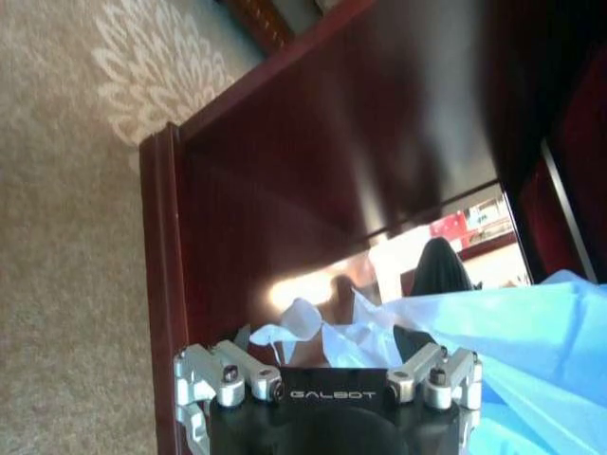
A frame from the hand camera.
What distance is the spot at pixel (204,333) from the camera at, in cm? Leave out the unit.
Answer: 45.7
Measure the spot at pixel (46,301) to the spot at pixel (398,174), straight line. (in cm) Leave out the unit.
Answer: 73.3
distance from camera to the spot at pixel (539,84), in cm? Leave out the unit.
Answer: 58.8
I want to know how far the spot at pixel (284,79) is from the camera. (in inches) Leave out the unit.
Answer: 16.8
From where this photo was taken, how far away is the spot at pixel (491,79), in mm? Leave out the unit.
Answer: 541
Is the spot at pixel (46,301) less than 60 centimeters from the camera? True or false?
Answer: true
